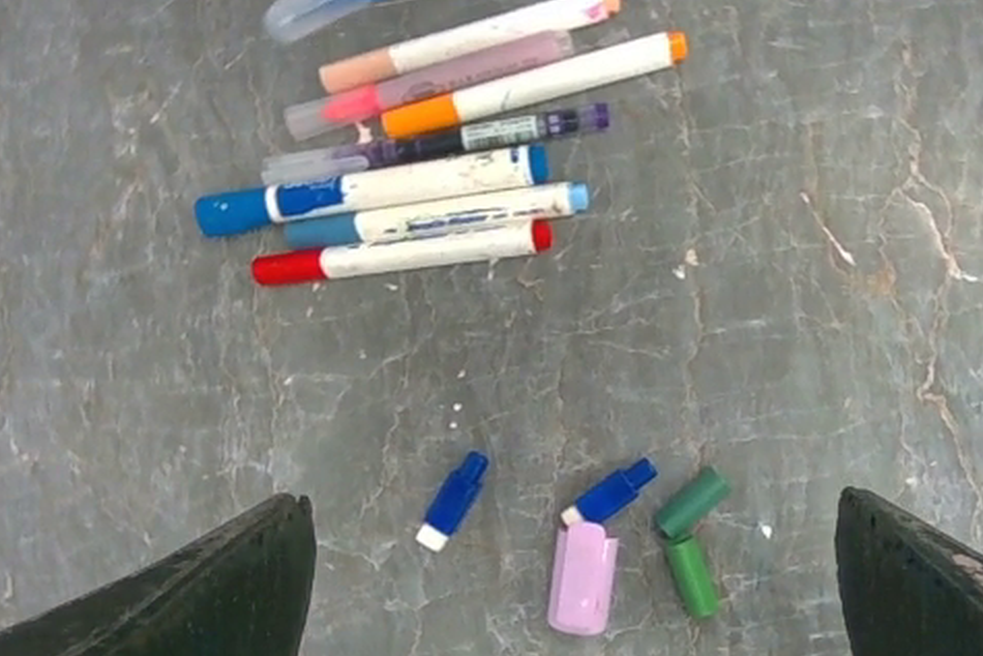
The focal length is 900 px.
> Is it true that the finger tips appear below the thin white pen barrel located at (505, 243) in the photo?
yes
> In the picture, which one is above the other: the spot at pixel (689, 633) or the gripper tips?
the gripper tips
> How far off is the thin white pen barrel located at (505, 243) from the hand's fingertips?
21.6 cm
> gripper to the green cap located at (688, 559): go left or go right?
right
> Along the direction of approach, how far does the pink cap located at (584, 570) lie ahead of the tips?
8.6 cm
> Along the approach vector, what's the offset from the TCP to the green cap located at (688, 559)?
9.1 cm
